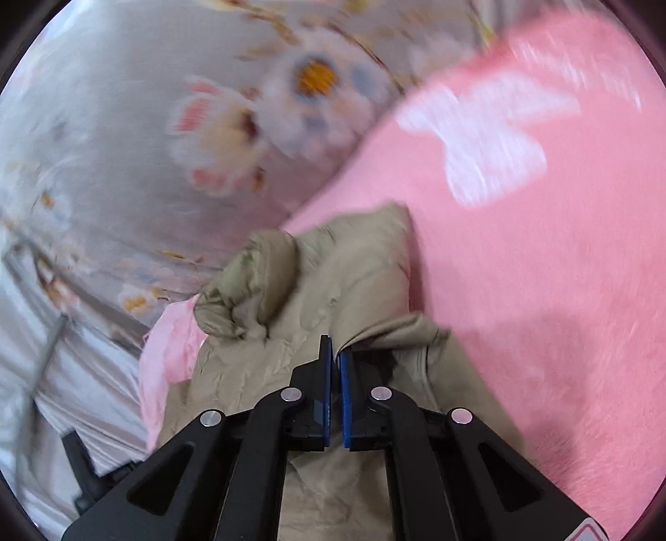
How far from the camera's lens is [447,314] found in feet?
0.581

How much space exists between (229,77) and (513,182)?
363 mm

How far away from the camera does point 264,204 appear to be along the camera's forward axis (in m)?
0.441

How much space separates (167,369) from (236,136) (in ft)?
1.741

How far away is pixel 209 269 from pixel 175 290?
0.141m

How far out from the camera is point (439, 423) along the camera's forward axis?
0.070 m

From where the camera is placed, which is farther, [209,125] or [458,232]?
[209,125]

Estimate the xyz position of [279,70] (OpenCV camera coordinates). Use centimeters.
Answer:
(-7.5, -28.8, 26.5)

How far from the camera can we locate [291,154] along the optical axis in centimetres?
37.3

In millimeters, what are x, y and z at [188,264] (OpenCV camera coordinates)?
(-342, -35, 538)

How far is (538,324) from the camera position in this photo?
4.82 inches

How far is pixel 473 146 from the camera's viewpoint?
23.3 cm

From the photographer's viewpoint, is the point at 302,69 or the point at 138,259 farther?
the point at 138,259

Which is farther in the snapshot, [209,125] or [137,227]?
[137,227]

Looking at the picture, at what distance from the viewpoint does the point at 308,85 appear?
0.965 feet

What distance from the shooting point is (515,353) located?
12.7cm

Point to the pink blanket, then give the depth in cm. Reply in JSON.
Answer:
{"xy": [520, 271], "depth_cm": 14.8}

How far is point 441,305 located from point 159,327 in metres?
0.744
